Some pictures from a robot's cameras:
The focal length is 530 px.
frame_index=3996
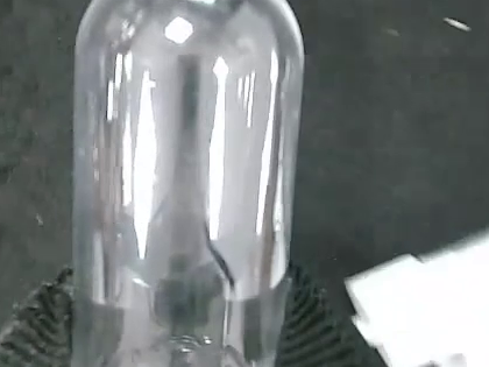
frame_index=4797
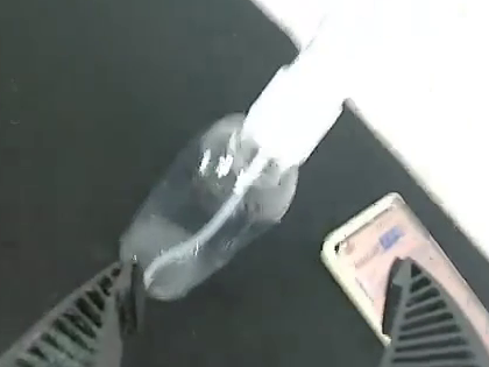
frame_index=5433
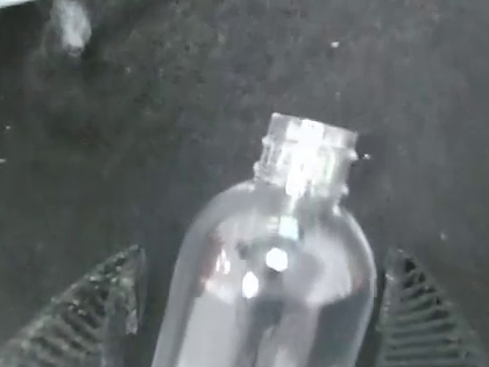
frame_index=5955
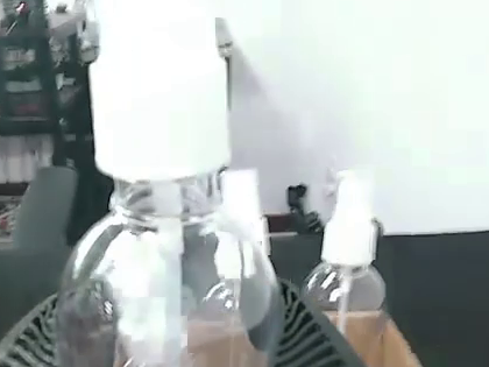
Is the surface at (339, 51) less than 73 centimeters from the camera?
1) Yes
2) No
2

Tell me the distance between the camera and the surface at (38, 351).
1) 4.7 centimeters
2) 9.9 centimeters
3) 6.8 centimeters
2

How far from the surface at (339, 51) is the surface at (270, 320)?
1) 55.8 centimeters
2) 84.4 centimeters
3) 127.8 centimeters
3

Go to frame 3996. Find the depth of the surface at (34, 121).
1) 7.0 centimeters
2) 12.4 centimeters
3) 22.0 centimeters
2

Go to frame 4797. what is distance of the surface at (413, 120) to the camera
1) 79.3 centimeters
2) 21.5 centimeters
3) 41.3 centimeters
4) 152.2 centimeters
3

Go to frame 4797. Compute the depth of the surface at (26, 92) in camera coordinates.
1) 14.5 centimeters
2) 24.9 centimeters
2

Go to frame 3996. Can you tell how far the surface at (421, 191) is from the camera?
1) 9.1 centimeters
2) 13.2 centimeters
2

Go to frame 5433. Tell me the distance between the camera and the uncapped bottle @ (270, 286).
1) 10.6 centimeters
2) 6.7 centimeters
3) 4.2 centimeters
1

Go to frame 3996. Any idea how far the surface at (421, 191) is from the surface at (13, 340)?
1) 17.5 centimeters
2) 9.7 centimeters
2

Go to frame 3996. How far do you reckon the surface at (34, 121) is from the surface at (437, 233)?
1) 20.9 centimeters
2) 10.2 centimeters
2

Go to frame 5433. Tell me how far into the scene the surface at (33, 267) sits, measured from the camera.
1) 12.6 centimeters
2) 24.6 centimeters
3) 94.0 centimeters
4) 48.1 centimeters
1

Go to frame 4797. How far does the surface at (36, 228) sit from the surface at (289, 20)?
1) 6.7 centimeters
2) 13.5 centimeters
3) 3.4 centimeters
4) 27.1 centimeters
4

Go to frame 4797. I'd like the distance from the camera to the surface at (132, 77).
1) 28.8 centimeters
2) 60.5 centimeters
1

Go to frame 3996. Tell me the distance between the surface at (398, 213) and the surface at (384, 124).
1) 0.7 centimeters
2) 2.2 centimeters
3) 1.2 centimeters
2

